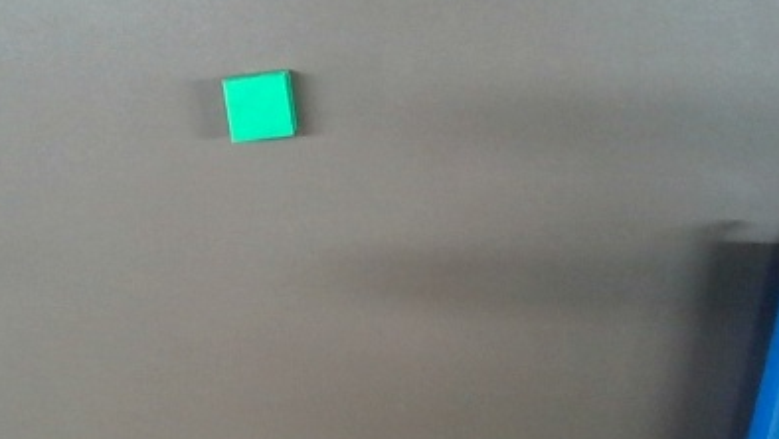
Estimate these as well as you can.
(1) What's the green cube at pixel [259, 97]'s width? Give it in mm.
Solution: Roughly 35 mm.
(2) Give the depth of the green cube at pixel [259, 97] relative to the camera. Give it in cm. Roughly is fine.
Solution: Roughly 41 cm.
